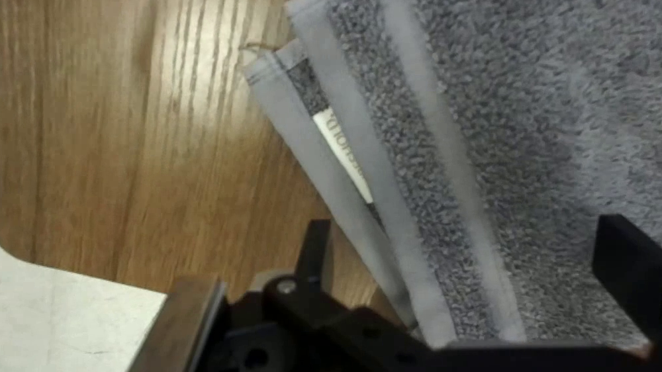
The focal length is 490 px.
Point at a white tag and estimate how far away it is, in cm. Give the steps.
Pixel: (326, 117)
Edge pixels: (321, 111), (366, 202)
Size in pixels = √((366 - 321)² + (202 - 111)²) = 102 px
True size ≈ 3.9 cm
Depth = focal length · true size / size in pixels = 490 · 3.9 / 102 = 18.7 cm
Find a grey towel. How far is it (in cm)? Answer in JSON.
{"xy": [564, 81], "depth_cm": 16.8}
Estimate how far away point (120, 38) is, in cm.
17.3
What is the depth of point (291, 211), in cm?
19.6
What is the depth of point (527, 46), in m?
0.164
